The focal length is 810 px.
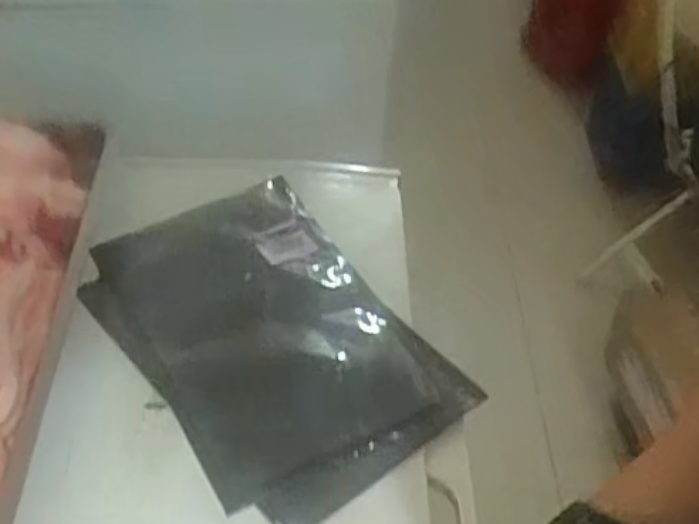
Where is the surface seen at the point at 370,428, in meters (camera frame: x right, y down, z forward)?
(0.015, 0.124, 0.606)

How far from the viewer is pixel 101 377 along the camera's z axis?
62.7 cm

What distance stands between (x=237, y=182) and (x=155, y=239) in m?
0.128

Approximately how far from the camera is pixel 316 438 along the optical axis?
1.954 ft

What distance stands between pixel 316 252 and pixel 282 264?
0.107ft

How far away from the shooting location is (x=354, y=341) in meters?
0.659

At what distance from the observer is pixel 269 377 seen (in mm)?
631

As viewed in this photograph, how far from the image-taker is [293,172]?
778mm

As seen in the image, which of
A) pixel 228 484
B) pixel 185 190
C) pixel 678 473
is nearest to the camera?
pixel 678 473

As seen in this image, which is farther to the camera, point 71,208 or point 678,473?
point 71,208

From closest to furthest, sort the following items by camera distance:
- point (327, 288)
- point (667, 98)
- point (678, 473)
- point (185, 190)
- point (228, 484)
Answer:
point (678, 473) < point (228, 484) < point (327, 288) < point (185, 190) < point (667, 98)

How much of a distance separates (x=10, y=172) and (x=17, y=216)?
2.14 inches

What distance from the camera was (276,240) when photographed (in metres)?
0.714

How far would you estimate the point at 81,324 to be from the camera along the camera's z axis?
666mm

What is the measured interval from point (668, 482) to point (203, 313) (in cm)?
36.4

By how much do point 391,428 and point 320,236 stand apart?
0.682 feet

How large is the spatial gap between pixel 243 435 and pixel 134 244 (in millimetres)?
213

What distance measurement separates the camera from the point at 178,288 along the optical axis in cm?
68.5

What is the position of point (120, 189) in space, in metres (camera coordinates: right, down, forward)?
(-0.238, -0.076, 0.816)

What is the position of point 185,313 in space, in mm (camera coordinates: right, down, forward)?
(-140, 43, 674)

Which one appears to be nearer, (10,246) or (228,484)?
(228,484)

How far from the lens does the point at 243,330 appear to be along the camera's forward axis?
0.660 meters

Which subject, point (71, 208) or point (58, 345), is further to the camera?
point (71, 208)
